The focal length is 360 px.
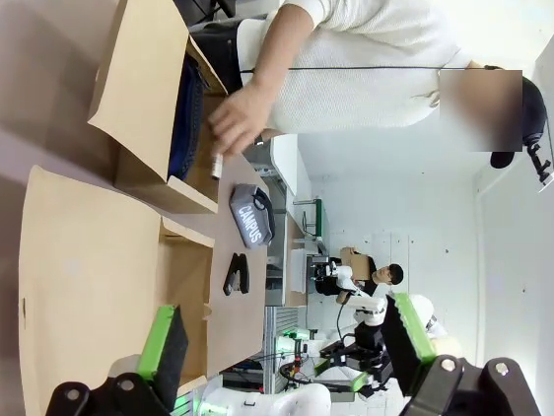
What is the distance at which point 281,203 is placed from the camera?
2235 mm

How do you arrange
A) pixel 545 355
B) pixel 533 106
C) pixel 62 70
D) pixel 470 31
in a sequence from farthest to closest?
pixel 470 31, pixel 545 355, pixel 533 106, pixel 62 70

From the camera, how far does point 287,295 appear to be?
212.7cm

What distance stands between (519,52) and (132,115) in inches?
128.35

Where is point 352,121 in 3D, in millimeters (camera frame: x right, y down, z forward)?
(192, -219, 879)

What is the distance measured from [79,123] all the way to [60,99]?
0.04 m

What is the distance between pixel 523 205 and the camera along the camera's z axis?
2.33 meters

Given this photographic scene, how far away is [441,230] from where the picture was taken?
11.029 feet

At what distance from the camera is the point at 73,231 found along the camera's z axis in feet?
0.91

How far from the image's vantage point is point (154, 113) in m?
0.38

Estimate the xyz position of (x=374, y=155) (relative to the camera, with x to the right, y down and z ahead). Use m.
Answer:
(0.958, -0.522, 3.420)

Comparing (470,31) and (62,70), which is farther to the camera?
(470,31)

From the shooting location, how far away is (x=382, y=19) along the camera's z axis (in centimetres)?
67.8

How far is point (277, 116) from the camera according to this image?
0.90 meters

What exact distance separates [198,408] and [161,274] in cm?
60.5

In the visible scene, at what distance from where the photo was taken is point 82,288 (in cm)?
28.2

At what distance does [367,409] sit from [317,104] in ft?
10.09

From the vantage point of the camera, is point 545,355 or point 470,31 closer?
point 545,355

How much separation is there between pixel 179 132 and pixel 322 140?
9.623 ft

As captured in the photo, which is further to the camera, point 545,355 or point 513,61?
point 513,61

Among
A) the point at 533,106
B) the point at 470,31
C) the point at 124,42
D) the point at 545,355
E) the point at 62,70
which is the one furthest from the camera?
the point at 470,31

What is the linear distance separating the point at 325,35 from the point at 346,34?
1.88 inches

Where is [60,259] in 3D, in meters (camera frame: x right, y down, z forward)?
(-0.182, 0.043, 0.261)
